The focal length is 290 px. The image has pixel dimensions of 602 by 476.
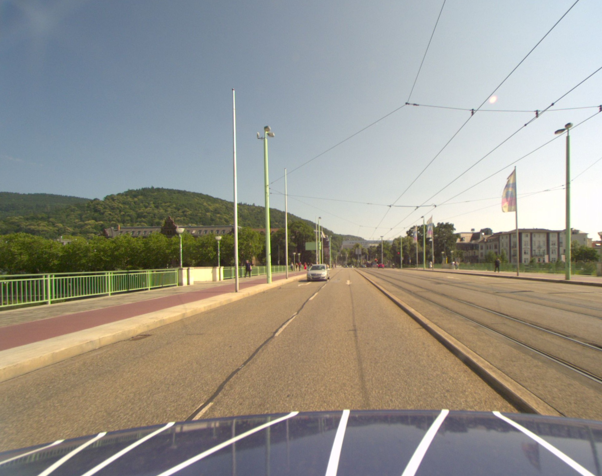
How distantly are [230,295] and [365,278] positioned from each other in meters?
15.4

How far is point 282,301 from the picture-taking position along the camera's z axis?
12954mm

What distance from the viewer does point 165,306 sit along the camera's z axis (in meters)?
11.3

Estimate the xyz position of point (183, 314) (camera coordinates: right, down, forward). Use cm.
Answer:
(-353, 240, 952)

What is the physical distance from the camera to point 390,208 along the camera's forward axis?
19.9m

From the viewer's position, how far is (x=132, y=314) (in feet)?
31.6

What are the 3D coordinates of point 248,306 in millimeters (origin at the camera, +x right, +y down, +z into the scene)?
(-2042, 2787, 12070)

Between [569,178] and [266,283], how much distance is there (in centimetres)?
2251

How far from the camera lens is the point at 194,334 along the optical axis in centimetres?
757

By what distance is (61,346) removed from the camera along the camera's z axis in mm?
6216

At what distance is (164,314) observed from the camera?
31.5ft

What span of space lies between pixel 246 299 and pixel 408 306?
7852mm

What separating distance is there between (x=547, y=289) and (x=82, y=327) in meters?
20.1

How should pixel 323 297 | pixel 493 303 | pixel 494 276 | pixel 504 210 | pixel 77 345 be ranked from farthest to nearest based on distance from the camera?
pixel 494 276 > pixel 504 210 > pixel 323 297 > pixel 493 303 > pixel 77 345

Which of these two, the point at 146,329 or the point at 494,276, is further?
the point at 494,276

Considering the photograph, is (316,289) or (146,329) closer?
(146,329)

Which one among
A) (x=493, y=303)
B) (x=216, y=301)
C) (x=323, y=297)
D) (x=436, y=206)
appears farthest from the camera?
(x=436, y=206)

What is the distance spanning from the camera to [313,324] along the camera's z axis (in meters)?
7.74

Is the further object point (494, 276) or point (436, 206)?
point (494, 276)

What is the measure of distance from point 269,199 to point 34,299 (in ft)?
42.8

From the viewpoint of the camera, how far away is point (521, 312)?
7.50m

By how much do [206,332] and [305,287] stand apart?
497 inches

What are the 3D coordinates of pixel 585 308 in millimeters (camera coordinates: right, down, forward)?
(8921, 2180, 7712)
